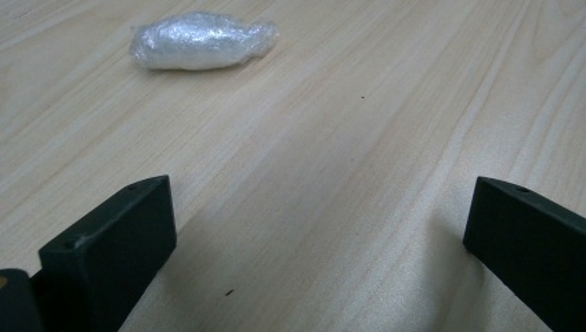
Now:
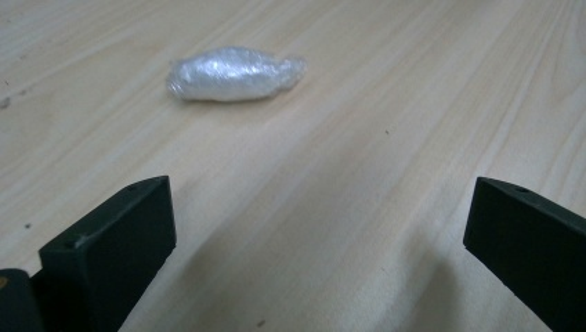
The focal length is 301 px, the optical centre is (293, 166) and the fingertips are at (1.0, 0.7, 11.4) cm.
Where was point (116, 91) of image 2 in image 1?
[79, 63]
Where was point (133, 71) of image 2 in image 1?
[97, 42]
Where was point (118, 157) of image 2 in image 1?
[80, 129]
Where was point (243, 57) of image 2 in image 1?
[210, 20]
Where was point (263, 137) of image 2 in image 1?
[233, 105]
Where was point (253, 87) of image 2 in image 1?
[221, 53]
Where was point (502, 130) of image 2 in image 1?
[481, 92]
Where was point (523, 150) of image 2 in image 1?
[502, 111]
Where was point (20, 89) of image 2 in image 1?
out of view
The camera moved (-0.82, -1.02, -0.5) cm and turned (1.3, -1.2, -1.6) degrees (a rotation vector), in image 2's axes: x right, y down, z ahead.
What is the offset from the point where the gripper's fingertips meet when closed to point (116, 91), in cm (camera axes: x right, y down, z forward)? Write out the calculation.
In image 1: (79, 63)
Lens distortion: small
Corrected for the turn = (79, 63) rotated by (-1.3, 1.2, 1.6) degrees = (93, 66)
Disparity in y = 66 - 91 = -25 px
Pixels from centre = 66 - 166 = -100 px
Depth = (focal length * move down - pixels from centre * move ahead) / disparity = (301 * (-1.02) - (-100) * (-0.5)) / (-25) = (-307.02 - 50) / (-25) = -357.02 / (-25) = 14.3 cm
Right of the camera = (x - centre x) * depth / focal length = (116 - 293) * 14.3 / 301 = -8.4 cm
Down from the camera = (y - centre y) * depth / focal length = (91 - 166) * 14.3 / 301 = -3.6 cm
Offset = (right, down, depth) - fingertips = (-8.4, -3.6, 14.3) - (1.0, 0.7, 11.4) = (-9.4, -4.3, 2.9) cm
Between the fingers? no
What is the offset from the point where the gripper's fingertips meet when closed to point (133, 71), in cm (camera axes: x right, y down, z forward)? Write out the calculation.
In image 1: (97, 42)
Lens distortion: small
Corrected for the turn = (97, 42) rotated by (-1.3, 1.2, 1.6) degrees = (111, 46)
Disparity in y = 46 - 71 = -25 px
Pixels from centre = 46 - 166 = -120 px
Depth = (focal length * move down - pixels from centre * move ahead) / disparity = (301 * (-1.02) - (-120) * (-0.5)) / (-25) = (-307.02 - 60) / (-25) = -367.02 / (-25) = 14.7 cm
Right of the camera = (x - centre x) * depth / focal length = (133 - 293) * 14.7 / 301 = -7.8 cm
Down from the camera = (y - centre y) * depth / focal length = (71 - 166) * 14.7 / 301 = -4.6 cm
Offset = (right, down, depth) - fingertips = (-7.8, -4.6, 14.7) - (1.0, 0.7, 11.4) = (-8.8, -5.3, 3.3) cm
Between the fingers? no
